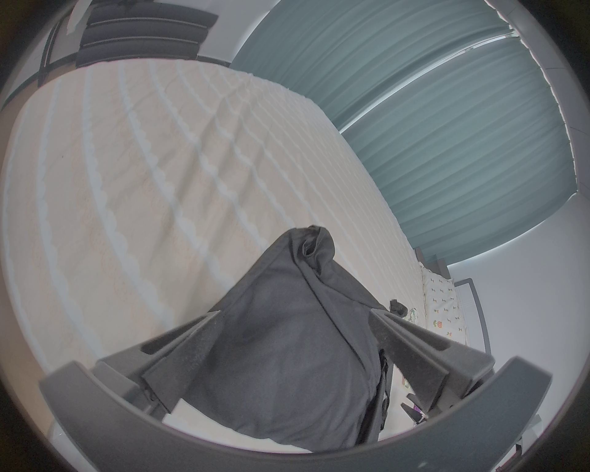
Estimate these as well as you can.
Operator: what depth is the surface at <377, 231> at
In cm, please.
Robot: That's 63.0 centimetres.
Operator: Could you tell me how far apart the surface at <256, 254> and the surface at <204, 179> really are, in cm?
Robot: The distance is about 12.8 centimetres.
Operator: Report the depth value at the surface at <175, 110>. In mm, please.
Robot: It's about 191 millimetres away.
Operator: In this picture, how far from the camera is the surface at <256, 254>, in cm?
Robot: Approximately 21.2 centimetres.
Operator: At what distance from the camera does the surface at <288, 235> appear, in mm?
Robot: The depth is 258 millimetres.
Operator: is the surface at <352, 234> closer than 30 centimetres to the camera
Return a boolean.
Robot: false
